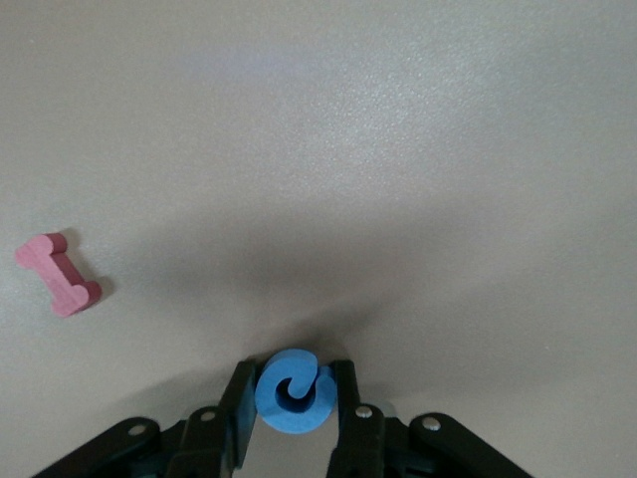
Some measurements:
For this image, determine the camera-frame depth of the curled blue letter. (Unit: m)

Estimated at 0.148 m.

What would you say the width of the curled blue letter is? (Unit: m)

Something like 0.030 m.

